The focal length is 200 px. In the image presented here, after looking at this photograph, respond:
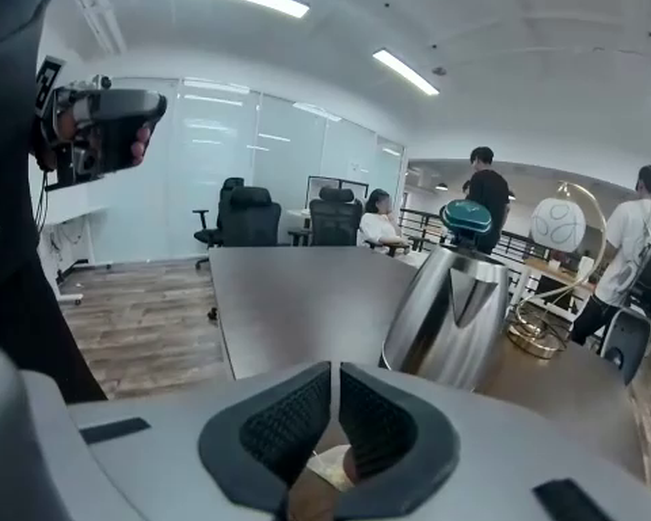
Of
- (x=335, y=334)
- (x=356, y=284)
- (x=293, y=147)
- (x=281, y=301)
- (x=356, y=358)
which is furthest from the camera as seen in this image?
(x=293, y=147)

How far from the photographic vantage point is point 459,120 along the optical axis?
308.4 centimetres

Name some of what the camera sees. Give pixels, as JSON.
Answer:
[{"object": "tea bag", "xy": [328, 466]}]

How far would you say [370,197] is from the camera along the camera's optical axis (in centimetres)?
206.7

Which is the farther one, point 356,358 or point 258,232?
point 258,232

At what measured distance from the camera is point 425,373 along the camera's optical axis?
0.708 feet

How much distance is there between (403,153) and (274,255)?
450.8 centimetres

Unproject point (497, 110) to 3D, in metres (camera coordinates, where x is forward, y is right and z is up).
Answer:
(2.465, 2.974, 2.688)

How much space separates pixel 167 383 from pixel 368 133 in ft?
14.355

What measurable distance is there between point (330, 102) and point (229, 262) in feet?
11.607

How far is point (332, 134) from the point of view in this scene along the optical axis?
3.172 metres

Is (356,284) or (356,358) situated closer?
(356,358)

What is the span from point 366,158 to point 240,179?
2402mm

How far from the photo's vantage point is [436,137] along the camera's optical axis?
11.686 ft

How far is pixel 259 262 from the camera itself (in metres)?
0.672

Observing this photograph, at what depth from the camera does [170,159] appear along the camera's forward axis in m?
2.152

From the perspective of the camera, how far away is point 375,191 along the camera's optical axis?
2040 millimetres

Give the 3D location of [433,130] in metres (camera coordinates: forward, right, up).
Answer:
(3.577, 2.220, 2.738)
